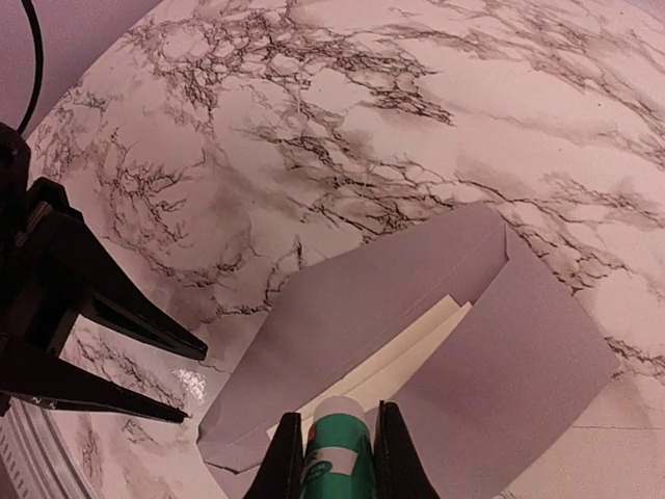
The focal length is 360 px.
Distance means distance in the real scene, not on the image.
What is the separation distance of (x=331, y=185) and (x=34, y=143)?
19.34 inches

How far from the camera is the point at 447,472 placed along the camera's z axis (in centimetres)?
15.2

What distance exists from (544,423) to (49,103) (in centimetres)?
75.8

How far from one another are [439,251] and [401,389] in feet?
0.263

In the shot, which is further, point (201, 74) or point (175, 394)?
point (201, 74)

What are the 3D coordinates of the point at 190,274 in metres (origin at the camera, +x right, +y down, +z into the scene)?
(-0.092, 0.019, 0.236)

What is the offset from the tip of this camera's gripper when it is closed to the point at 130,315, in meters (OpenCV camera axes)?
(-0.078, -0.025, 0.033)

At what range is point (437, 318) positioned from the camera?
0.185 m

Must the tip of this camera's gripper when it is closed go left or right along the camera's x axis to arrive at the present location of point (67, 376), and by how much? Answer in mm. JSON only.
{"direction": "left", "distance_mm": 92}

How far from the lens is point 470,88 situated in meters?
0.238

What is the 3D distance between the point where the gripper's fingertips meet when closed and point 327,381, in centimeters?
9.5

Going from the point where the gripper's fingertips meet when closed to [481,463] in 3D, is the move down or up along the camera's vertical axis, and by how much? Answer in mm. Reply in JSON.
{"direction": "down", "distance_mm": 59}

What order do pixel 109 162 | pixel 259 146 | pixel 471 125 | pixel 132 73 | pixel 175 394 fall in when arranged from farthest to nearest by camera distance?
pixel 132 73 → pixel 109 162 → pixel 259 146 → pixel 471 125 → pixel 175 394

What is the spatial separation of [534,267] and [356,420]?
0.151m

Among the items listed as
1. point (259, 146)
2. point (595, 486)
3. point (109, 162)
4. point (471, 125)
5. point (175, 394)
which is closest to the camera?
point (595, 486)

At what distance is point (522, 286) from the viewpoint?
17.9cm

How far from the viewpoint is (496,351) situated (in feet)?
0.557

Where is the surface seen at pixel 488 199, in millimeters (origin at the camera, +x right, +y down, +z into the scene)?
(101, -29, 203)

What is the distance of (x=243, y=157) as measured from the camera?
264 millimetres

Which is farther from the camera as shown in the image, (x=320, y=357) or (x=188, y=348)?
(x=320, y=357)

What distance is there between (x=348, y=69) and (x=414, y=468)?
0.288 metres

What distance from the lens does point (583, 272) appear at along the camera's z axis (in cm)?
17.0

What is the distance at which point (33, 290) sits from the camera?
10.7 centimetres

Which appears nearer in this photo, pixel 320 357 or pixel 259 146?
pixel 320 357

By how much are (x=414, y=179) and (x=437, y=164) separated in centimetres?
1.9

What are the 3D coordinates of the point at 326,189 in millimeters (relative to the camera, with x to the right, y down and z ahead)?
(2, -38, 234)

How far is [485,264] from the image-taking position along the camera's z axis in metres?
0.189
